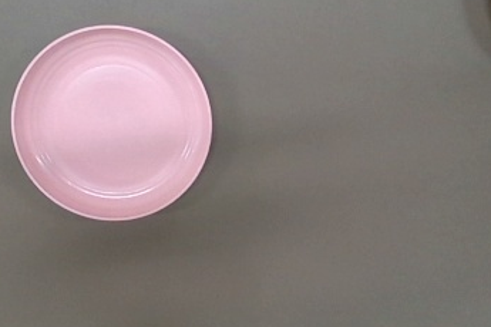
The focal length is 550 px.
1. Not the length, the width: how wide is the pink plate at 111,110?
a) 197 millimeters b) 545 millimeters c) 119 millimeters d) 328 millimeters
a
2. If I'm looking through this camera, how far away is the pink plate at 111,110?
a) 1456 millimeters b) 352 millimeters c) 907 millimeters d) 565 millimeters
d
